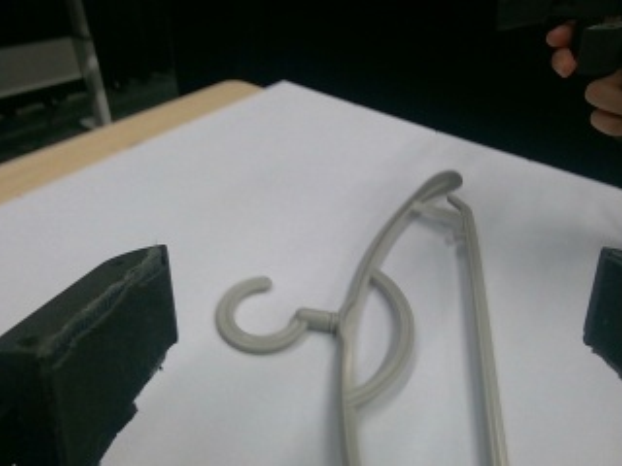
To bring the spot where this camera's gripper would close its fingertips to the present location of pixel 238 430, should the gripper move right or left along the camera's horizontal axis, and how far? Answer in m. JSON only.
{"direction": "left", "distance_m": 0.059}

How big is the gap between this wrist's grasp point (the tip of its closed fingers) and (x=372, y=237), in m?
0.270

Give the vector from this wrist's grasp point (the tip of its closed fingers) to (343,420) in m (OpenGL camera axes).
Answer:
(0.001, -0.101, -0.129)

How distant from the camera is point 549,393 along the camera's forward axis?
265 mm

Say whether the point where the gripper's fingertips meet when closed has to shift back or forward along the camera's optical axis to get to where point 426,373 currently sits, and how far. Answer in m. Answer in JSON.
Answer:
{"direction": "forward", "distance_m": 0.161}

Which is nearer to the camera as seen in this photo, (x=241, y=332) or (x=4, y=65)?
(x=241, y=332)

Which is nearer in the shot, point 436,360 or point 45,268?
point 436,360

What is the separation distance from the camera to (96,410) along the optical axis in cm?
6.5

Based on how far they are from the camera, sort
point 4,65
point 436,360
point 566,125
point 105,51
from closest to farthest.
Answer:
1. point 436,360
2. point 566,125
3. point 4,65
4. point 105,51

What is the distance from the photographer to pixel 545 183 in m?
0.472

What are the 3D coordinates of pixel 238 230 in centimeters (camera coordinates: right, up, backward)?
(-6.3, 0.3, -37.8)

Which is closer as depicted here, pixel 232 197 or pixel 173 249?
pixel 173 249

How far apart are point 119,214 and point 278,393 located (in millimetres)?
224

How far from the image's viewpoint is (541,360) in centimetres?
28.4

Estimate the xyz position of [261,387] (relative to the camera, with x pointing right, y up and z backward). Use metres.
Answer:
(-0.030, -0.095, -0.263)

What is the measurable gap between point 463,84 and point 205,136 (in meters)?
0.727

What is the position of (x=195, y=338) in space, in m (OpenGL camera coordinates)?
(-0.077, -0.071, -0.288)

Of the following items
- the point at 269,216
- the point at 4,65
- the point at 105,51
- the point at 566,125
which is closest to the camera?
the point at 269,216

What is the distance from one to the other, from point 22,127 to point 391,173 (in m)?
2.048

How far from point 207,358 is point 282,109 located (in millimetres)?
392

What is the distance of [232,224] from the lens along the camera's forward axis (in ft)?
1.260

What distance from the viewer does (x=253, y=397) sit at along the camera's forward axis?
25.7cm

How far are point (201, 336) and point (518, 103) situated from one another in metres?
0.907

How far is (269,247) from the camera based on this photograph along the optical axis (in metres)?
0.362

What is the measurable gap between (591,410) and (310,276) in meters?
0.213

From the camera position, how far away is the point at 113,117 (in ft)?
6.936

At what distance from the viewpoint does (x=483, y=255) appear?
1.212 feet
